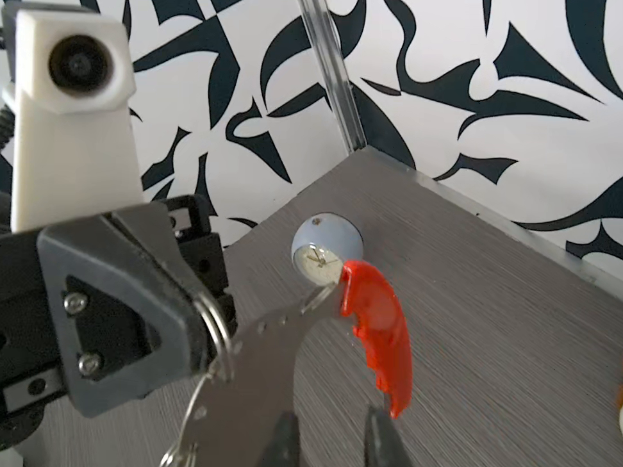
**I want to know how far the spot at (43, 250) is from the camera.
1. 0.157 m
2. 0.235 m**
1

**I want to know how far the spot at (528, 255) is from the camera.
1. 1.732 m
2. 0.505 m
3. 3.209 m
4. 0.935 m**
2

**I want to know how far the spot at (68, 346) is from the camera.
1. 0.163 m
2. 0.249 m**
1

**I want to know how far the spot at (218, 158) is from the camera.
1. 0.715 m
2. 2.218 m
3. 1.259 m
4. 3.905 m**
1

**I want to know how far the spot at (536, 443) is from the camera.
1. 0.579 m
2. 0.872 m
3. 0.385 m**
3

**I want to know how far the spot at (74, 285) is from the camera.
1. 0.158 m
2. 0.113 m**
1

